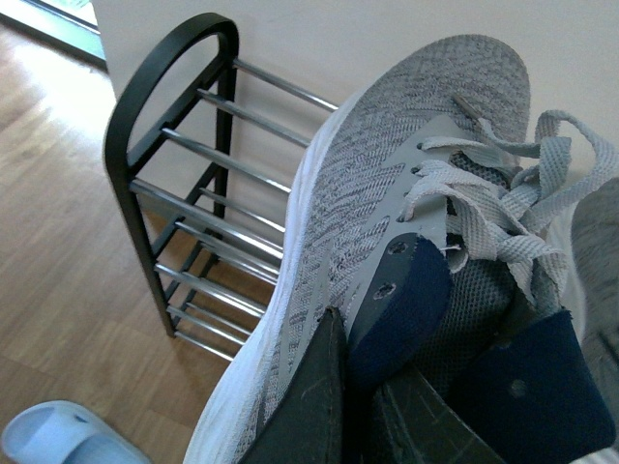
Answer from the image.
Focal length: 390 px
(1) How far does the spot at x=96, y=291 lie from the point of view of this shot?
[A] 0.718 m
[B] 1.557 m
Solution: A
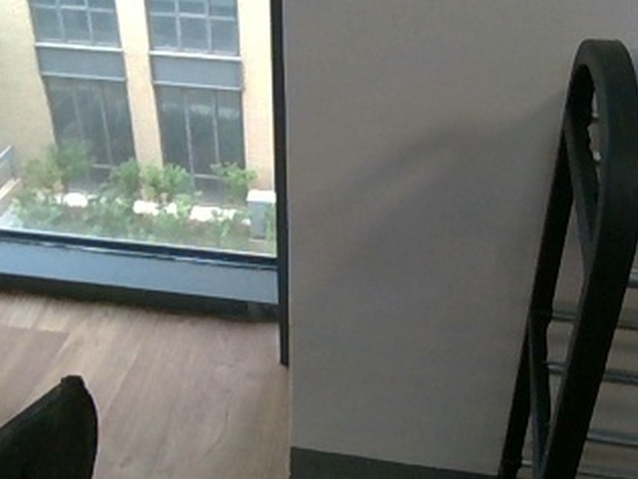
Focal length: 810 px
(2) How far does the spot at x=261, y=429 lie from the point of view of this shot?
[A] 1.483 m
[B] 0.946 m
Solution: B
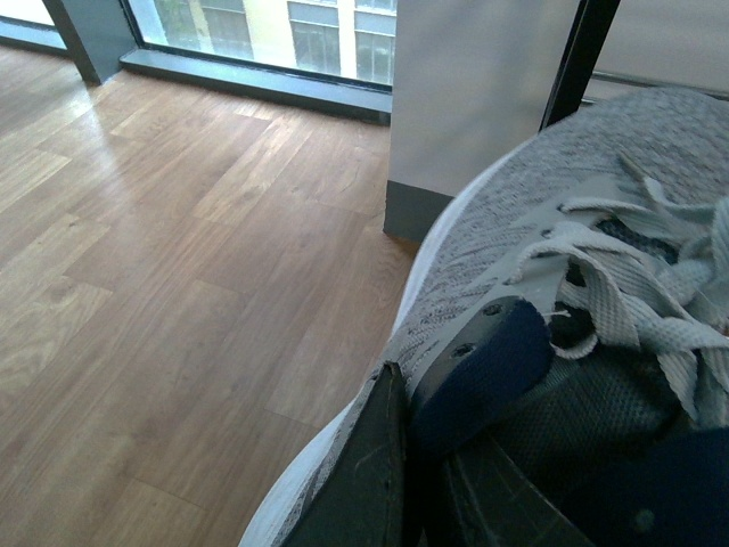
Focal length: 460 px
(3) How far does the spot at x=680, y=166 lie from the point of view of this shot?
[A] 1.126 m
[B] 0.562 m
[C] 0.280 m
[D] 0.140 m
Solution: D
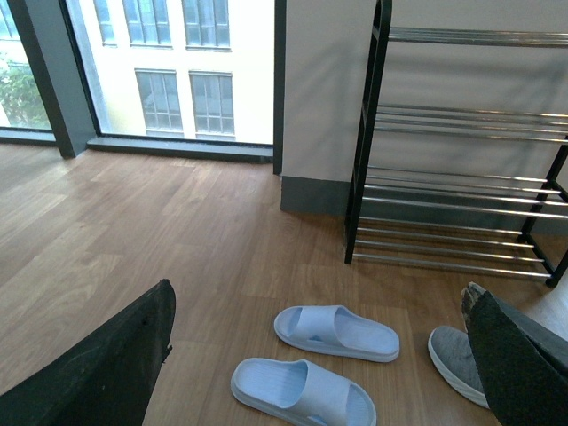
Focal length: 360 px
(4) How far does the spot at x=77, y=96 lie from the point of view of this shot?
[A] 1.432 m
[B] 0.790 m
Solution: A
